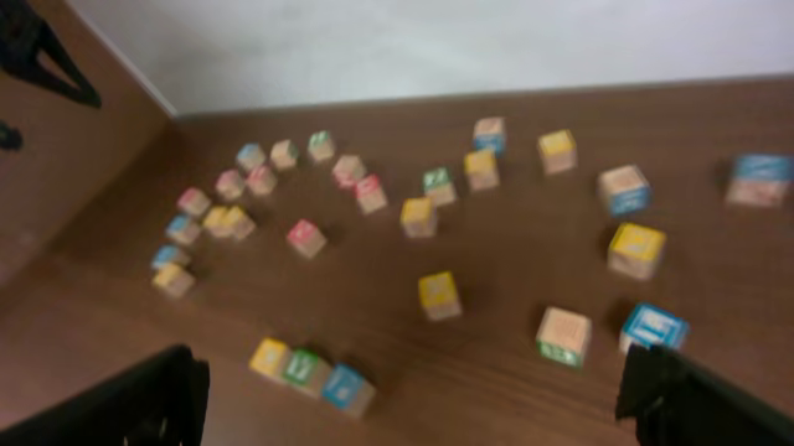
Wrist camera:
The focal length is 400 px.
Q1. Gripper needs to go left or right to reach the wooden block seen at (563, 333)?
A1. right

Q2. The wooden block seen at (563, 333): how far in front of the fingers, along the direction the hand points?
A2. 175 mm

